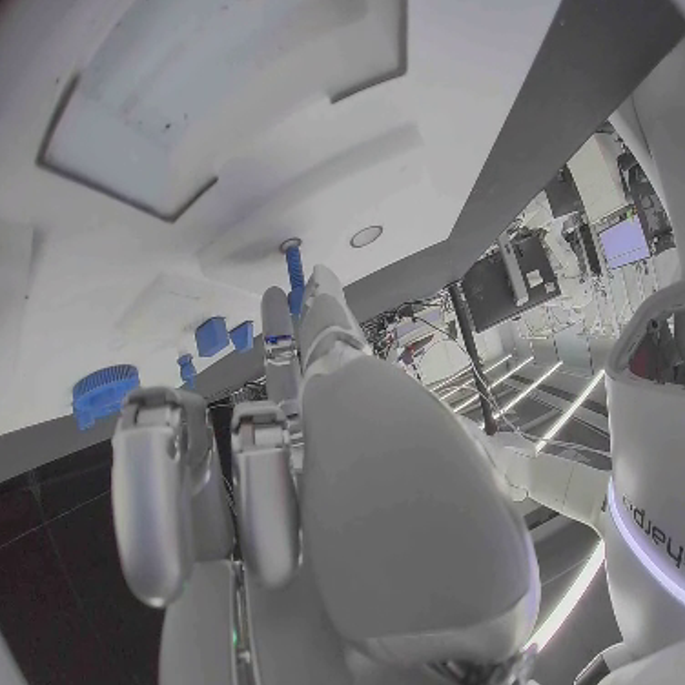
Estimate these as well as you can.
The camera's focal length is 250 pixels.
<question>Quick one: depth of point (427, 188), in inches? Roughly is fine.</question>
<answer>approx. 5in</answer>
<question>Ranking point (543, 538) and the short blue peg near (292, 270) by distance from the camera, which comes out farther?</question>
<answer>point (543, 538)</answer>
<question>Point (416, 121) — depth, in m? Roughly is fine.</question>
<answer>approx. 0.08m</answer>
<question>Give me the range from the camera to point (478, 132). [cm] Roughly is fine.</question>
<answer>approx. 9cm</answer>
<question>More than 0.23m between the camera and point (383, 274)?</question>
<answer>yes</answer>
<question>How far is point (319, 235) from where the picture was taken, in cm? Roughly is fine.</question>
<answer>approx. 13cm</answer>
